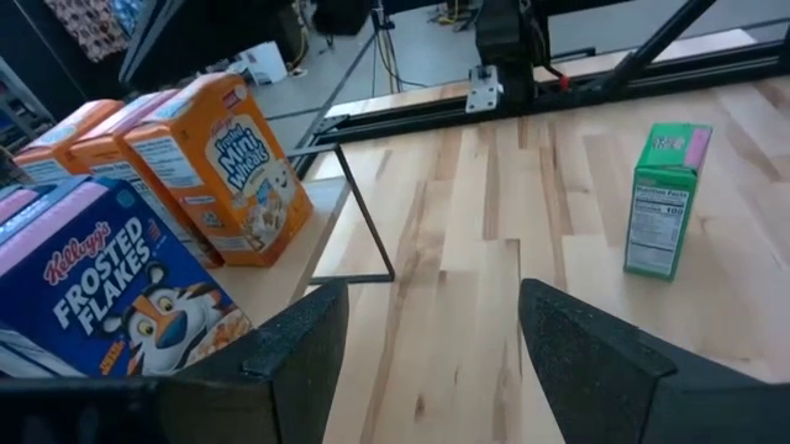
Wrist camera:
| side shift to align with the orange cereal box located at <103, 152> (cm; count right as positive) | -20 |
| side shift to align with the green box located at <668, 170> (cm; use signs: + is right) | +19 |
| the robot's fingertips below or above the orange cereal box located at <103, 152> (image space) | below |
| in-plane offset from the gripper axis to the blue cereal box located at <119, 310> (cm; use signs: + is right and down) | [-14, +4] |
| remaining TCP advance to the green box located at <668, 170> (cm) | 20 |
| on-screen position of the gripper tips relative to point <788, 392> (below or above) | above |
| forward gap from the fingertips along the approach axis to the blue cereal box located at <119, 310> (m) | 0.06 |
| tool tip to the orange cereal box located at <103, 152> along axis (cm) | 16 |
